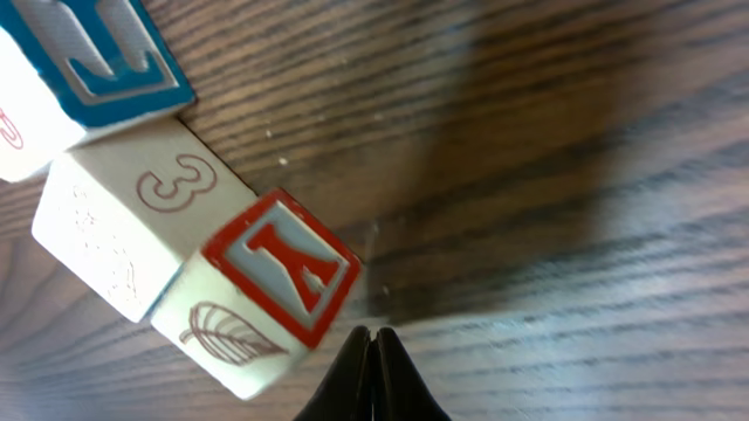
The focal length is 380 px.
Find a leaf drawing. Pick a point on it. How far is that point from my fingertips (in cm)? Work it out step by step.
Where the fingertips would meet: pixel (370, 348), depth ≈ 9.5 cm
Leaf drawing: pixel (229, 338), depth ≈ 7.8 cm
Forward = object depth − fingertip depth = 7.8 − 9.5 = -1.7 cm
Right of the fingertips ≈ -2.9 cm
Down from the fingertips ≈ -0.8 cm
Total distance = √(forward² + right² + down²) = √((-1.7)² + (-2.9)² + (-0.8)²) = 3.5 cm
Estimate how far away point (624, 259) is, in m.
0.076
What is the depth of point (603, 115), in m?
0.066
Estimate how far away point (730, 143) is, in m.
0.062
